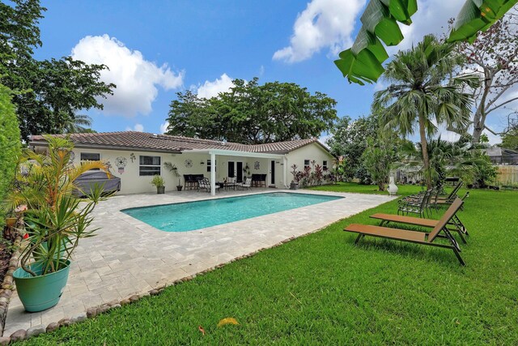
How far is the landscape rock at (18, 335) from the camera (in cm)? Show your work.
Endpoints: (10, 337), (26, 332)
Physical span: about 18.4 cm
Span in pixels = sqrt((26 - 10)^2 + (337 - 332)^2) = 17 px
Focal length: about 230 px
Distance = focal length * physical span / span in pixels = 230 * 18.4 / 17 = 248.9 cm
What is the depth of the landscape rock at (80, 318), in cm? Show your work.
Endpoints: (72, 322), (86, 314)
Physical span: about 19.6 cm
Span in pixels = sqrt((86 - 72)^2 + (322 - 314)^2) = 16 px
Distance = focal length * physical span / span in pixels = 230 * 19.6 / 16 = 281.8 cm
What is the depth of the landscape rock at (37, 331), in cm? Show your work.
Endpoints: (25, 334), (46, 327)
Physical span: about 23.7 cm
Span in pixels = sqrt((46 - 25)^2 + (334 - 327)^2) = 22 px
Distance = focal length * physical span / span in pixels = 230 * 23.7 / 22 = 247.8 cm
